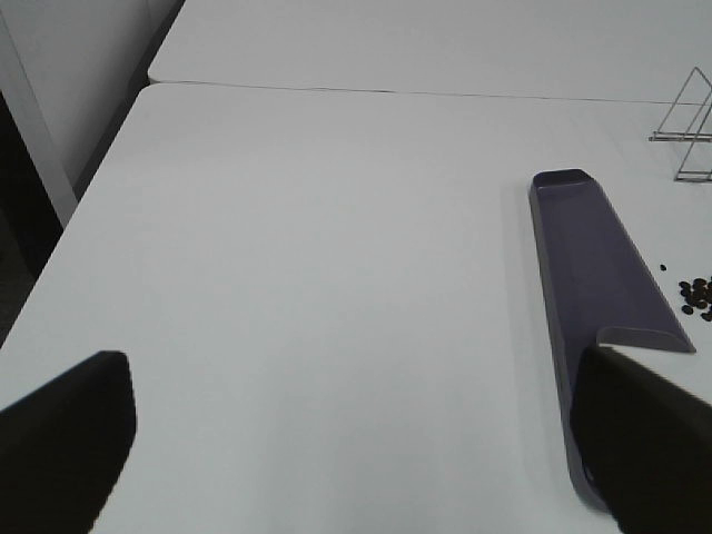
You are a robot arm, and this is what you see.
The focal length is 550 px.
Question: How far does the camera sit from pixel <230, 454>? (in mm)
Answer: 362 millimetres

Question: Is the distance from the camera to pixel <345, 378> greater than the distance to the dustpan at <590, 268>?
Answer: no

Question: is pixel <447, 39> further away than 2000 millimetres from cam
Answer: no

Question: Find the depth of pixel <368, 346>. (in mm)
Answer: 419 millimetres

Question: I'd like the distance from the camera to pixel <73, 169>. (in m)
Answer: 0.575 metres

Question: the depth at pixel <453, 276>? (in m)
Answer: 0.468 metres

